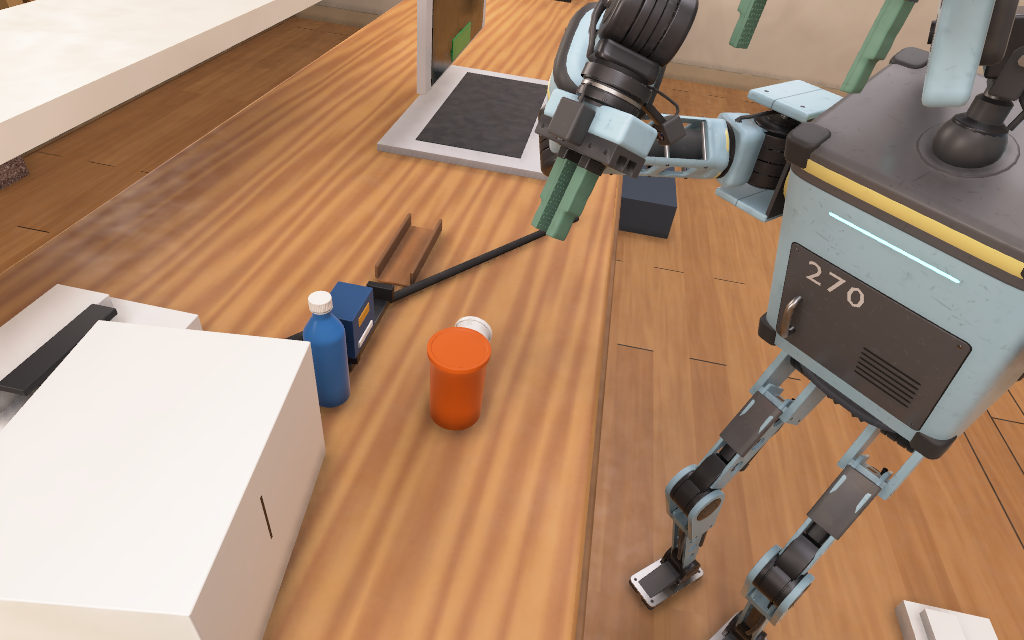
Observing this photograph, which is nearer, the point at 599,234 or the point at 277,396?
the point at 277,396

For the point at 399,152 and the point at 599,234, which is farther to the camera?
the point at 399,152

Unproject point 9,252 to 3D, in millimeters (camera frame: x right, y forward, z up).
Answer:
(-1982, 2419, 266)

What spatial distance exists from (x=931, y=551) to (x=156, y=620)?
2.05 metres

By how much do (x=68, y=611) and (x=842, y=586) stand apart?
1.80 m

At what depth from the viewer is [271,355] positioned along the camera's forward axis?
2.422 feet

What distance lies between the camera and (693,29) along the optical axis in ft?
15.73

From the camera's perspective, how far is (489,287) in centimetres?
125.7

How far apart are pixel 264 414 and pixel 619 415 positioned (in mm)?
1571

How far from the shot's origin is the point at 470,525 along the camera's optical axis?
83.6cm

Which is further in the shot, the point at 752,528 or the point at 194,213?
the point at 752,528

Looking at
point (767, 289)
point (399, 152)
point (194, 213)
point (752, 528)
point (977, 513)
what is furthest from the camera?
point (767, 289)

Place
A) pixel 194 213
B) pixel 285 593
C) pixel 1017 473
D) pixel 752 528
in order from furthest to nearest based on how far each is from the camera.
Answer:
pixel 1017 473 → pixel 752 528 → pixel 194 213 → pixel 285 593

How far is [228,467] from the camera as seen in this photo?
0.61 meters

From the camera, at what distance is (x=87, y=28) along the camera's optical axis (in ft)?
3.03

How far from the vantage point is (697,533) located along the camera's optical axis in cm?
136.9

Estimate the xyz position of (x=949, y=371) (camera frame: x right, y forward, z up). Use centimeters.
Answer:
(57.4, 80.4, -6.8)

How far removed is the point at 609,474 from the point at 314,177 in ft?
3.96

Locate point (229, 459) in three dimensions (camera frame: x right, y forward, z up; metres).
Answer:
(-0.286, 0.620, -0.141)

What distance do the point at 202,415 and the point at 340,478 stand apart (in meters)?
0.26

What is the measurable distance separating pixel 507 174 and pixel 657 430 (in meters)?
0.99

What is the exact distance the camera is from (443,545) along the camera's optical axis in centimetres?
81.0

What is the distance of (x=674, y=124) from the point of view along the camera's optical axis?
0.62 meters
